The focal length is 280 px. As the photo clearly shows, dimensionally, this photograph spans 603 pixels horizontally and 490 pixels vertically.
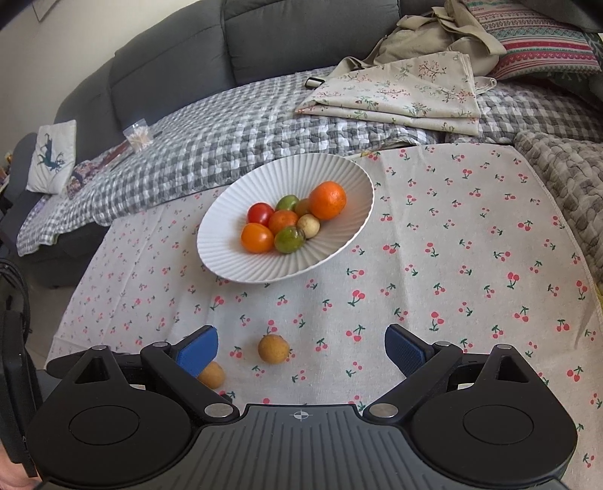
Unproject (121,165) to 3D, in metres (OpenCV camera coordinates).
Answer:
(-0.500, -0.263, 0.626)

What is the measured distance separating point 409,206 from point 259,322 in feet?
0.706

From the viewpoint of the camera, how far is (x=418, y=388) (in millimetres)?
63

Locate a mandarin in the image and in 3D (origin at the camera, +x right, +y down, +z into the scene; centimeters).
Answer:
(328, 199), at (2.6, -6.3, 28.7)

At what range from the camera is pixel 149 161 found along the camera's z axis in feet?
1.729

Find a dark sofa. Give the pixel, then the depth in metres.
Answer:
(263, 34), 0.664 metres

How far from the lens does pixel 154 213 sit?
49.9 centimetres

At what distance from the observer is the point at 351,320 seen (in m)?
0.248

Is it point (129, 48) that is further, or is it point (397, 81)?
point (129, 48)

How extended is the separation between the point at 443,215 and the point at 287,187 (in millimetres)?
206

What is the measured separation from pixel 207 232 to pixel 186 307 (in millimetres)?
97

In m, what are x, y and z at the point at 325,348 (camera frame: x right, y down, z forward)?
(0.020, 0.077, 0.236)

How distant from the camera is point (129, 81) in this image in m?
0.827

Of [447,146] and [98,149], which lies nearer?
[447,146]

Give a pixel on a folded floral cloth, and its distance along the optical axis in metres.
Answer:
(399, 94), 0.412 metres

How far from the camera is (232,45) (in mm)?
726

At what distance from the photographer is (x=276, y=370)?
0.237m

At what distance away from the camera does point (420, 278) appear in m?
0.251

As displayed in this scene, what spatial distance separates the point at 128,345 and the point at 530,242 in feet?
1.605

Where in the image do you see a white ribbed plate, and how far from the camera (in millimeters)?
[222,241], 333 millimeters

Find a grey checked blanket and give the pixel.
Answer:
(225, 132)

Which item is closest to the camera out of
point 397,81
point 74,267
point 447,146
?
point 447,146
